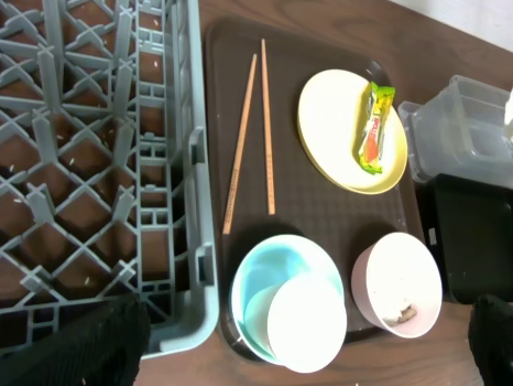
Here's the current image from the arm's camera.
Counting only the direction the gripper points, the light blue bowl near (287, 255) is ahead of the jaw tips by 23.5 centimetres.
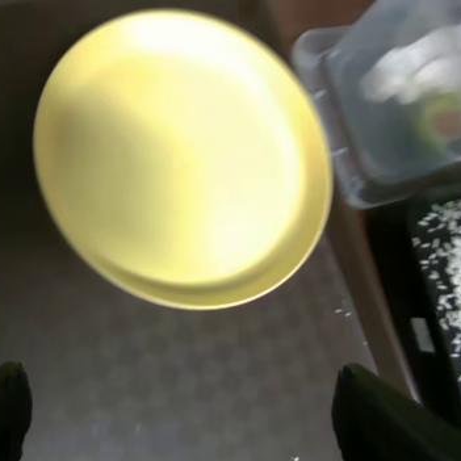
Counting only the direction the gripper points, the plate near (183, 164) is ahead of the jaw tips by 19.3 centimetres.
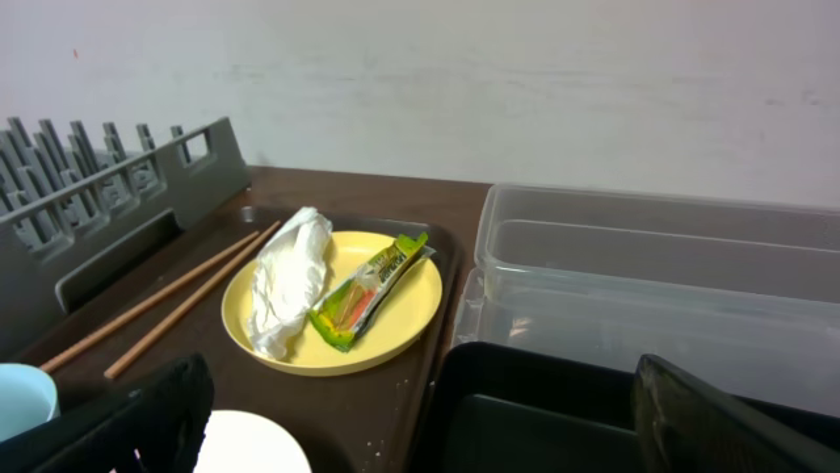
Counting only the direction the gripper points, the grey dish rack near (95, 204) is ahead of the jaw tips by 29.5 centimetres.
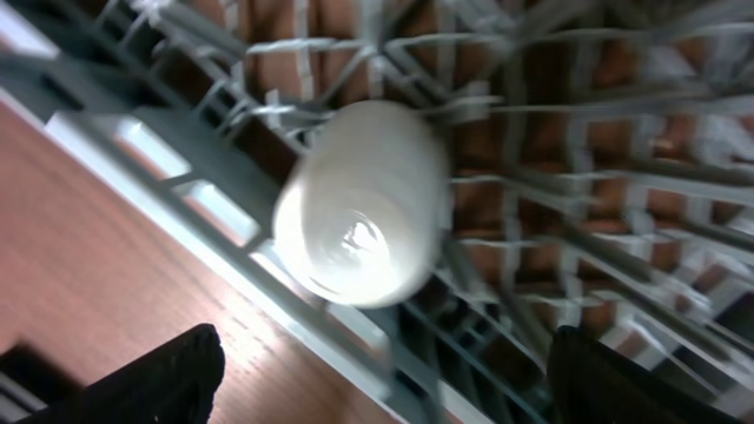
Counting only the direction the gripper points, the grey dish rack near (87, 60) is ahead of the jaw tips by 12.0 centimetres.
